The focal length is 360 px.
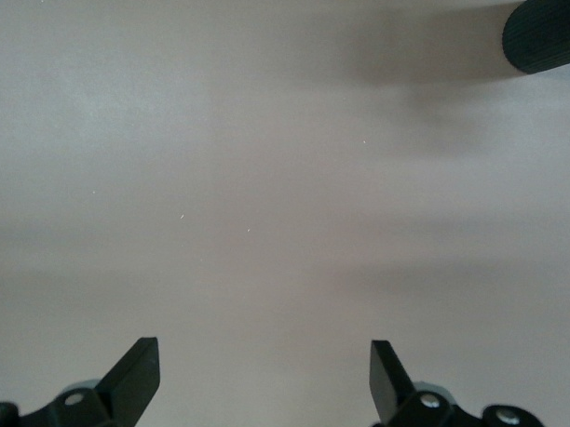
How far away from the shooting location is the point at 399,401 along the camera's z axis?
11.2 cm

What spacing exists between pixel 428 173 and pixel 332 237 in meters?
0.17

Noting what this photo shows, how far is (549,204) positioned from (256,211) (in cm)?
43.7

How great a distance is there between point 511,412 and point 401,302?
1.585ft

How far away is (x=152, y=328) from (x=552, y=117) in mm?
673

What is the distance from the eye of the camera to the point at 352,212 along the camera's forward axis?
0.53 meters

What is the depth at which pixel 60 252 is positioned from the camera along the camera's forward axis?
1.773 feet

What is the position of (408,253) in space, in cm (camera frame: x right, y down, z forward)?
(18.7, 6.1, 54.0)

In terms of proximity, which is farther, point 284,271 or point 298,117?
point 284,271

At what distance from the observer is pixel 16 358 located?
57.1 cm

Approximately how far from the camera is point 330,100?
0.50m

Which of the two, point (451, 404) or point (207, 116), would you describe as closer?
point (451, 404)

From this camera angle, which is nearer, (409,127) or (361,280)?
(409,127)

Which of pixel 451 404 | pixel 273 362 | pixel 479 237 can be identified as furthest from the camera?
pixel 273 362

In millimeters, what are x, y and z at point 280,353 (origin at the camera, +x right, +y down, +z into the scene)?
(-7, 222, 569)

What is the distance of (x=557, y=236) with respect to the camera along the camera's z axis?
535 mm

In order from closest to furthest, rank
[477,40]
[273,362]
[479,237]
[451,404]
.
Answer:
[451,404] < [477,40] < [479,237] < [273,362]

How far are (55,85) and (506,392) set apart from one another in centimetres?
83.4

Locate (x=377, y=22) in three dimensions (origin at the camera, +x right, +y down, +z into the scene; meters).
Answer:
(0.125, -0.258, 0.485)

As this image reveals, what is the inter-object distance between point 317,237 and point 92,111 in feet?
1.19

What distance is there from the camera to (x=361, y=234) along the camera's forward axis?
535mm

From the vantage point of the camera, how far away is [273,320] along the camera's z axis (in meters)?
0.56

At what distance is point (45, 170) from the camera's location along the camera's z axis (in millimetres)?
519
